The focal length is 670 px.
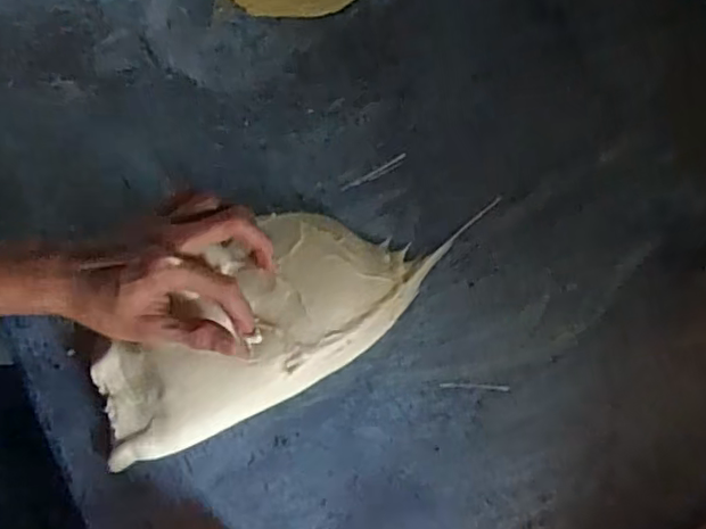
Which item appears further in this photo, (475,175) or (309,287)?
(475,175)

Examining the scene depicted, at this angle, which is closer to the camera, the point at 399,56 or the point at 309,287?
the point at 309,287

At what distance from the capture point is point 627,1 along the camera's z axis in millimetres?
561

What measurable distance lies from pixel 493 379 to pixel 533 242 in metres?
0.109

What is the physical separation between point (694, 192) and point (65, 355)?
499 millimetres

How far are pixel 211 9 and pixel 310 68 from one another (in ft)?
0.329

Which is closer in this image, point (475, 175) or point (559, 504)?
point (559, 504)

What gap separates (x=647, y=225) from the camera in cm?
53.0

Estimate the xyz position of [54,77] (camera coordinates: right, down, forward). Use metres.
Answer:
(-0.238, -0.149, 0.524)

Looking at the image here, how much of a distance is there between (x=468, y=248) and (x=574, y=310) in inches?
3.60

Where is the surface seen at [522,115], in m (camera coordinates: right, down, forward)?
(0.136, -0.121, 0.541)

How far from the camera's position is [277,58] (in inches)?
21.10

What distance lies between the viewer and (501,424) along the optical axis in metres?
0.487

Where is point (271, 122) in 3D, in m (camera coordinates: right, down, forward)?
(-0.064, -0.112, 0.525)

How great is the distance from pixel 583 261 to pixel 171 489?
345mm

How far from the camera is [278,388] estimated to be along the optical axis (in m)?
0.470

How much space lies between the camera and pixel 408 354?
1.625ft

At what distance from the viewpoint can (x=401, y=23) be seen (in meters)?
0.542

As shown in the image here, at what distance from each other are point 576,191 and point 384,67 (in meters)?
0.181

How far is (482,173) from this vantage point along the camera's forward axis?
1.742ft

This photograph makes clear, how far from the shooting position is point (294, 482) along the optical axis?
1.559 ft
